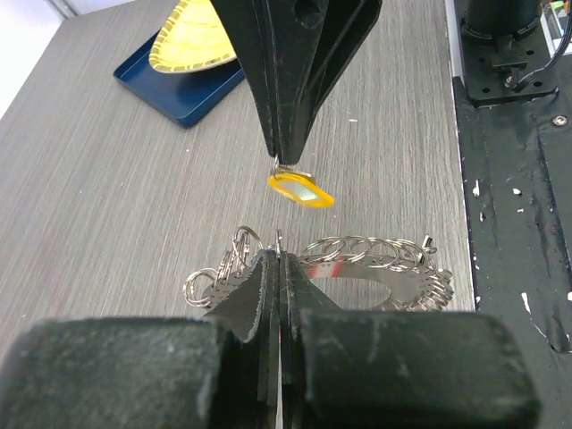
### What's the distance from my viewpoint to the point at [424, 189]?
The depth is 11.8 inches.

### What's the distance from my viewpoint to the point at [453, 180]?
The depth is 11.6 inches.

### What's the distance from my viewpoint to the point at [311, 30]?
The depth is 4.2 inches.

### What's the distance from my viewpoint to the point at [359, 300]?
The depth is 10.7 inches.

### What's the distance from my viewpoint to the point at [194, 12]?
The depth is 20.1 inches.

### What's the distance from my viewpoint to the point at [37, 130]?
The depth is 21.1 inches.

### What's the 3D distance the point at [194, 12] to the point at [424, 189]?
Approximately 17.0 inches.

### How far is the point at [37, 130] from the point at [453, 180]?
roughly 23.1 inches

